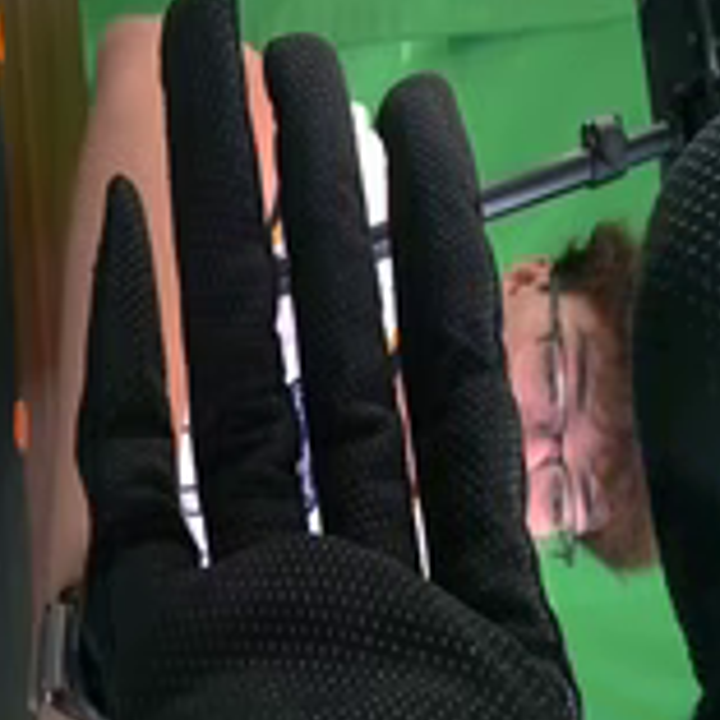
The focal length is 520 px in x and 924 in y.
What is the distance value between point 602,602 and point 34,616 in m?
1.297

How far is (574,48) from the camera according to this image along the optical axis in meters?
1.328

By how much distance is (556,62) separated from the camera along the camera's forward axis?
4.359 ft

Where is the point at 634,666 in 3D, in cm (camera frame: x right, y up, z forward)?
(64.2, -40.8, 129.7)

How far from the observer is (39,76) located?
39.3 cm

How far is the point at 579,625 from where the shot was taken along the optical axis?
1335mm

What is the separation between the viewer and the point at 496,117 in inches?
52.51

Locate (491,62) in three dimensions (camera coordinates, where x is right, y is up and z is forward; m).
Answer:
(0.315, 0.408, 1.308)

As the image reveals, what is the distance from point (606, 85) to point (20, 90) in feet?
4.399

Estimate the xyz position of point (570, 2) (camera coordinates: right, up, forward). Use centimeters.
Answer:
(49.7, 48.3, 130.3)

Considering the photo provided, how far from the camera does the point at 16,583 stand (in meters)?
0.286

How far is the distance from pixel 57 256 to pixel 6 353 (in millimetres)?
96

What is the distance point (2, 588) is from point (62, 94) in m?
0.267

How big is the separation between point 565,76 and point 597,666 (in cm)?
81.6

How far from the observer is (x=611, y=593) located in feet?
4.274

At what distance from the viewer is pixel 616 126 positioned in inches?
23.51

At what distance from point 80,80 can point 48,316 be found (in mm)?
179

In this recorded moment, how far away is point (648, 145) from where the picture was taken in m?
0.583
